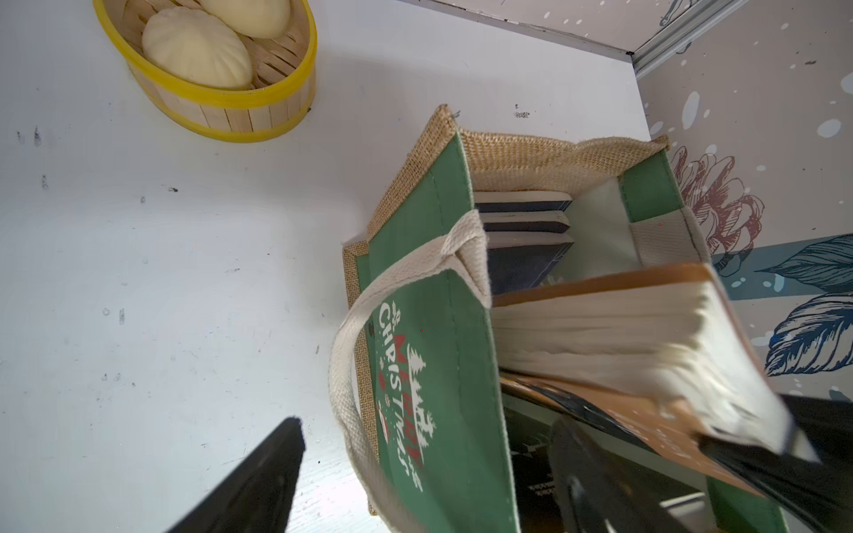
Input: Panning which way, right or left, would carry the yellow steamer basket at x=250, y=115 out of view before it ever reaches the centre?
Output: right
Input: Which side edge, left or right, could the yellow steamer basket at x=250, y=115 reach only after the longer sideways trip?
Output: right
